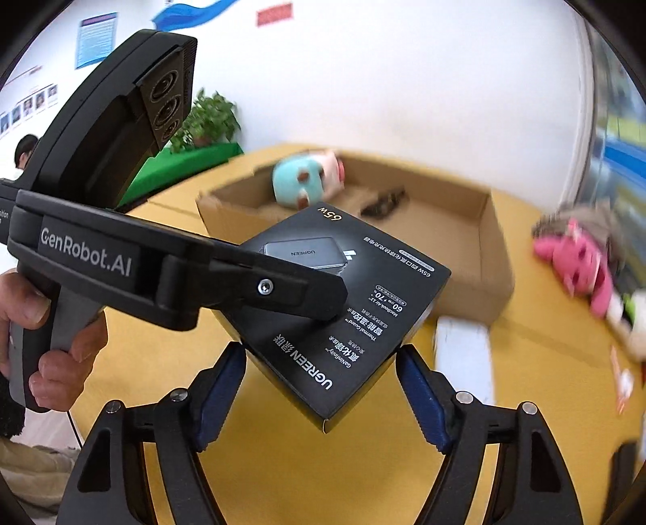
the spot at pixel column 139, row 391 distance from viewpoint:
7.4 inches
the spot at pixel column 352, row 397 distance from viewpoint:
3.4 inches
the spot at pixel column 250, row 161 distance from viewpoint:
31.7 inches
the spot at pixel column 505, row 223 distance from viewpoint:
19.9 inches
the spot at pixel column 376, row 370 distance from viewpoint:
3.6 inches
